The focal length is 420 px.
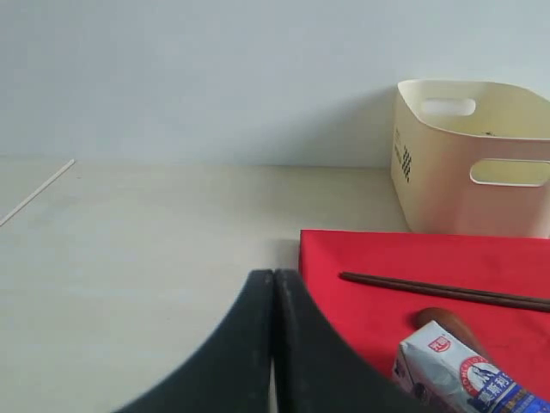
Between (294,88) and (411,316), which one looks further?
(294,88)

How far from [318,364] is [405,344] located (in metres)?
0.247

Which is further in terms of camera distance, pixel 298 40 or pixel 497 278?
pixel 298 40

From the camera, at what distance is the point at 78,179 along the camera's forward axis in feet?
2.132

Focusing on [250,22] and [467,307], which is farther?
[250,22]

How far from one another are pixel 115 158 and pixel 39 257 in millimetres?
265

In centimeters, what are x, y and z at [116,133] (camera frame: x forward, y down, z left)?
(69.0, -8.7, 25.5)

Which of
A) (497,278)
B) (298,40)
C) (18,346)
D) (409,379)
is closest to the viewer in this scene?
(409,379)

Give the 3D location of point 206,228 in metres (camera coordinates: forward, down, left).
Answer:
(0.526, 0.051, 0.083)

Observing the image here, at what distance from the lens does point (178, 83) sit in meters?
0.649

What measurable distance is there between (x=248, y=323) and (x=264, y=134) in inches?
23.51

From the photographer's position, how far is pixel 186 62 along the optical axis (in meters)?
0.633

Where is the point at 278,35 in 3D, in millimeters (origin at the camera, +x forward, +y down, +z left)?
(609, -217, -7)

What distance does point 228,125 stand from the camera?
67.1cm

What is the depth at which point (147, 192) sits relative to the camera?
0.613 meters

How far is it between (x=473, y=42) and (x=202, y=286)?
0.498m

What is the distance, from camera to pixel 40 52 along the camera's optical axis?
0.641 meters

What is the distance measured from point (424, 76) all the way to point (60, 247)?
538 millimetres

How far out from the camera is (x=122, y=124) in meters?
0.681

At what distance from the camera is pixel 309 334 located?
83mm

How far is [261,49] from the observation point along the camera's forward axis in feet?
2.028

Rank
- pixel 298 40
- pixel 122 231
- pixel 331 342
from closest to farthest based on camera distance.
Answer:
pixel 331 342 → pixel 122 231 → pixel 298 40

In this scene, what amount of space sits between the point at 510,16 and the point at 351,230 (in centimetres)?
36.9
